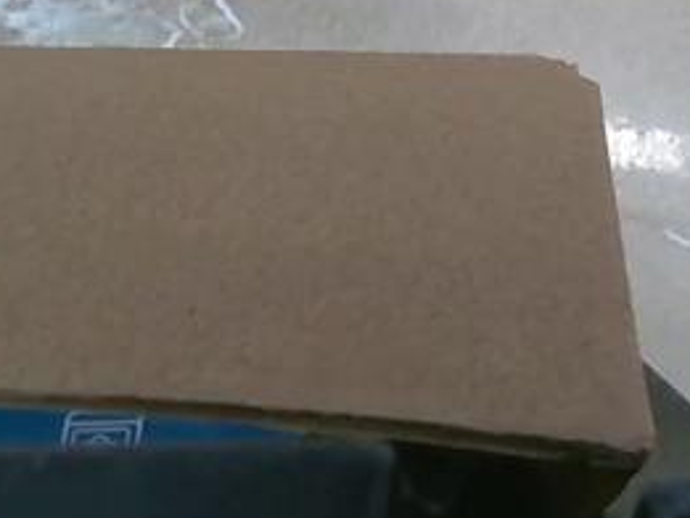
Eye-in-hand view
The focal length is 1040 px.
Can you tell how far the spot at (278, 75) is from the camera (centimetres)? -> 9.5 centimetres
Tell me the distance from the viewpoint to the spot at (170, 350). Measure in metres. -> 0.075 metres
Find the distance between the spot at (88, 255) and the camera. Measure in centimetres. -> 8.2 centimetres
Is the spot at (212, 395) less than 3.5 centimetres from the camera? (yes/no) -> no
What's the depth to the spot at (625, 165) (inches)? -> 10.6 inches
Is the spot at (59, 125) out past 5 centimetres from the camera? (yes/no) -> yes
